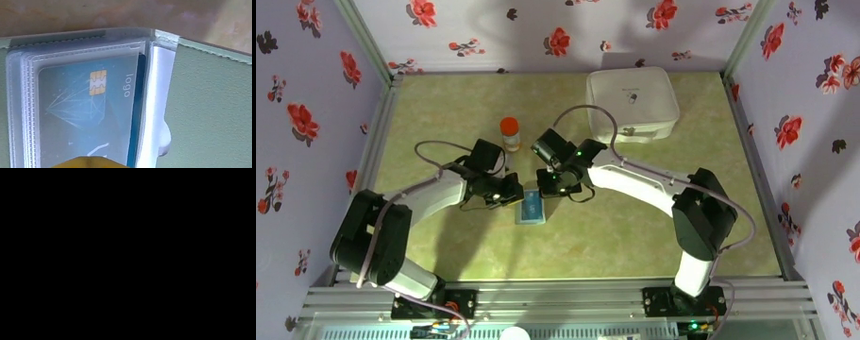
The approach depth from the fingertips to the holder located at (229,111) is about 1.0 centimeters.
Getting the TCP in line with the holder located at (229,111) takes 5.1 centimeters right and 1.2 centimeters up.
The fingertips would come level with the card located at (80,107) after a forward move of 2.1 centimeters.
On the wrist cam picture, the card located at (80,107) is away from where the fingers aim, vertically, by 0.4 centimeters up.
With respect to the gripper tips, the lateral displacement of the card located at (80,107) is 0.4 centimeters left.
